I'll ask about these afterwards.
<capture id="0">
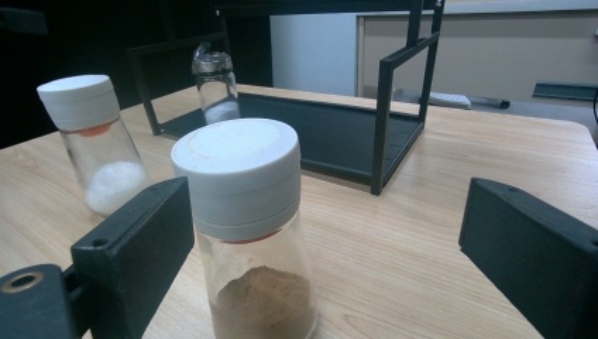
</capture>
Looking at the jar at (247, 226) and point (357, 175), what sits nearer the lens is the jar at (247, 226).
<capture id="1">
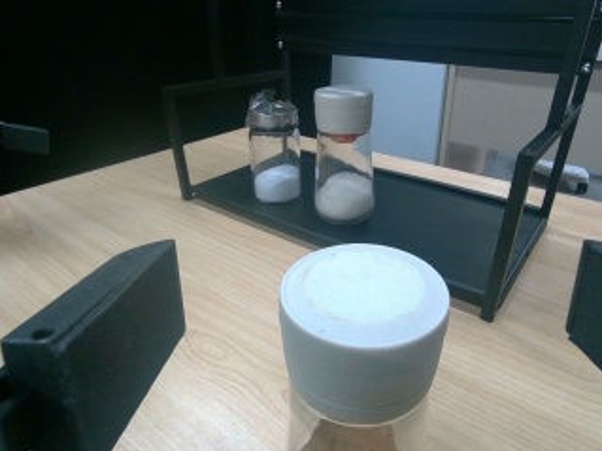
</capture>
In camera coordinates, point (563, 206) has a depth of 53.0 cm.
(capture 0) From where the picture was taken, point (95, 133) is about 29.9 cm away.
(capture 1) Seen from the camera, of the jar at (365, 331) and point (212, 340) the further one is point (212, 340).
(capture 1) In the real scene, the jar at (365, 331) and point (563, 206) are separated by 53.8 cm, point to point.
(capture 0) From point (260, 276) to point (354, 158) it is 29.4 cm.
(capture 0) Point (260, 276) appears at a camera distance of 15.2 cm.
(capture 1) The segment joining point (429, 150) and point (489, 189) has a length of 139.0 cm.
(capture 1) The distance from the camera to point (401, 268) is 14.1 cm.
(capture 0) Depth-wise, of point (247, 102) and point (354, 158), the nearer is point (354, 158).
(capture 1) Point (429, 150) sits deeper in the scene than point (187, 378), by 161.0 cm.
